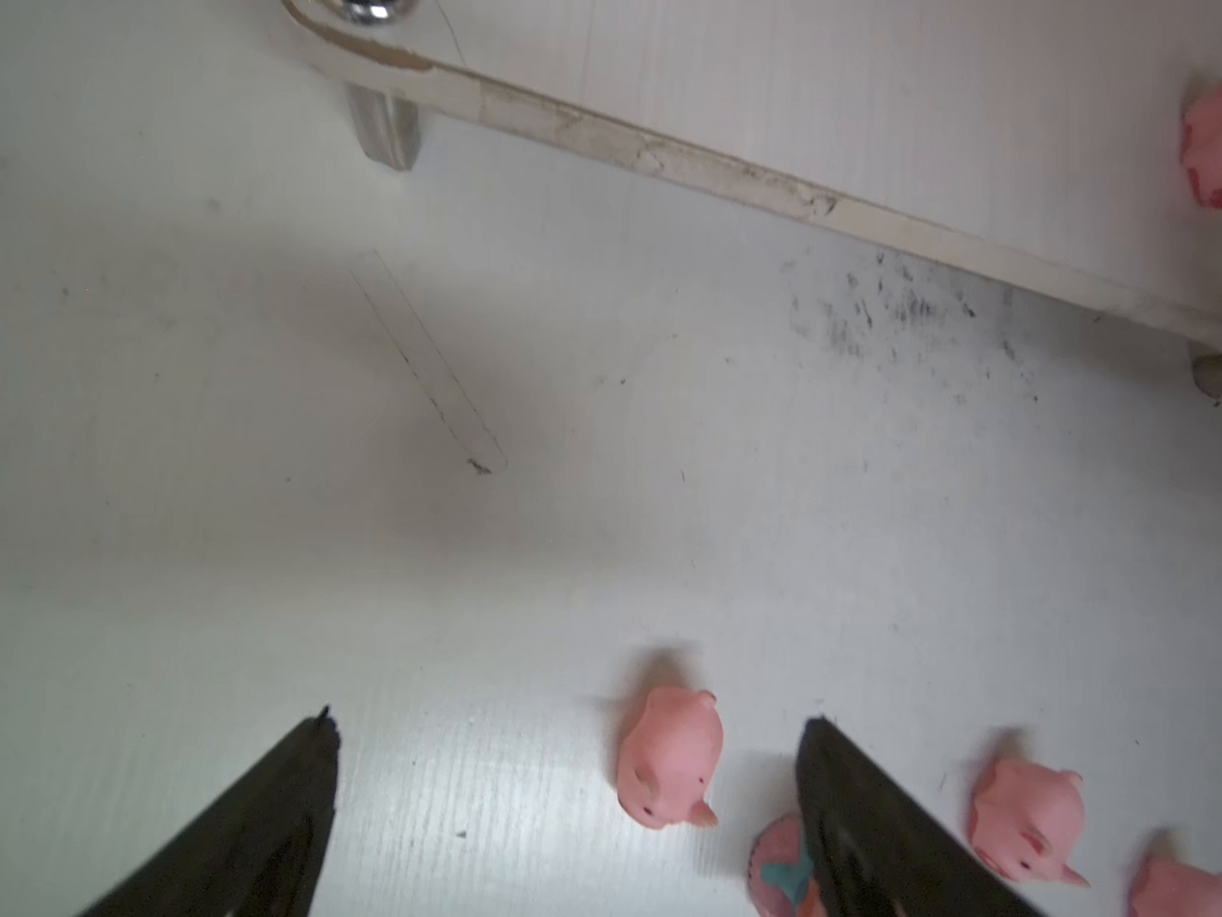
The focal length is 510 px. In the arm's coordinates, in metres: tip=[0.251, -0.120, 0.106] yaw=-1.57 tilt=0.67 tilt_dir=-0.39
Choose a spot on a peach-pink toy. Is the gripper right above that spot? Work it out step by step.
Peach-pink toy: pixel (674, 740)
Where the gripper would land: (492, 642)
Offset right in the picture ≈ 0.059 m
Offset up in the picture ≈ -0.029 m
Picture right, in the arm's axes = (cos(yaw), sin(yaw)) = (cos(-1.57), sin(-1.57)) = (0.001, -1.000)
Picture up, in the arm's axes = (-sin(yaw), cos(yaw)) = (1.000, 0.001)
Move = offset right × picture right + offset up × picture up = 0.059 × (0.001, -1.000) + (-0.029) × (1.000, 0.001) = (-0.029, -0.059) m
Target = tip + move = (0.251, -0.120) + (-0.029, -0.059) = (0.222, -0.179) m
Length of the move = √((-0.029)² + (-0.059)²) = 0.066 m
Lined up (within 0.02 m)? 0.066 ≥ 0.02, so no
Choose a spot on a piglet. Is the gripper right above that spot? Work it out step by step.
Piglet: pixel (1025, 826)
Where the gripper would land: (492, 642)
Offset right in the picture ≈ 0.213 m
Offset up in the picture ≈ -0.074 m
Picture right, in the arm's axes = (cos(yaw), sin(yaw)) = (cos(-1.57), sin(-1.57)) = (0.001, -1.000)
Picture up, in the arm's axes = (-sin(yaw), cos(yaw)) = (1.000, 0.001)
Move = offset right × picture right + offset up × picture up = 0.213 × (0.001, -1.000) + (-0.074) × (1.000, 0.001) = (-0.074, -0.213) m
Target = tip + move = (0.251, -0.120) + (-0.074, -0.213) = (0.177, -0.333) m
Length of the move = √((-0.074)² + (-0.213)²) = 0.225 m
Lined up (within 0.02 m)? 0.225 ≥ 0.02, so no
